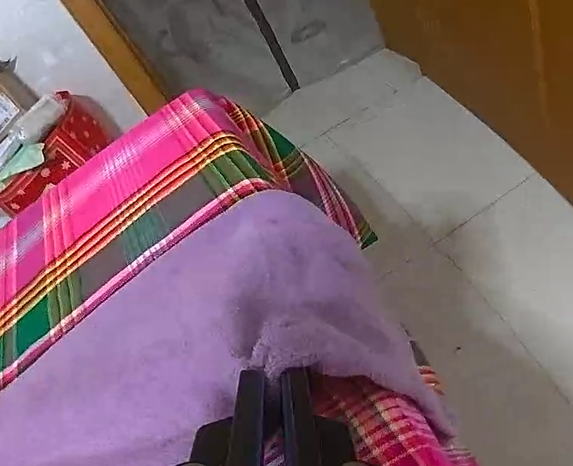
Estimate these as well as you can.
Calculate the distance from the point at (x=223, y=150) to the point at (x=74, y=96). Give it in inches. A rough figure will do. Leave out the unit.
40

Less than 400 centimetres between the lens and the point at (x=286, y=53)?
yes

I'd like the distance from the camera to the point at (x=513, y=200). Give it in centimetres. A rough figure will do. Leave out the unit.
101

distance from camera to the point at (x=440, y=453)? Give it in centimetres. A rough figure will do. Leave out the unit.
13

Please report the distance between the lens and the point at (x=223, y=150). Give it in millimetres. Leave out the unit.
297

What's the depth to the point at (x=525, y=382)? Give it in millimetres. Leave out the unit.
752

